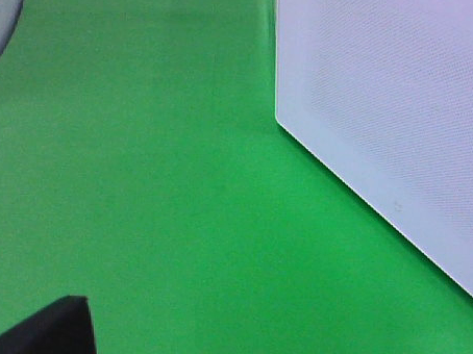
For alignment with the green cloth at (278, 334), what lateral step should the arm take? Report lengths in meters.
left 0.013
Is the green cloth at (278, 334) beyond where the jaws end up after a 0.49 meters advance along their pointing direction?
Nope.
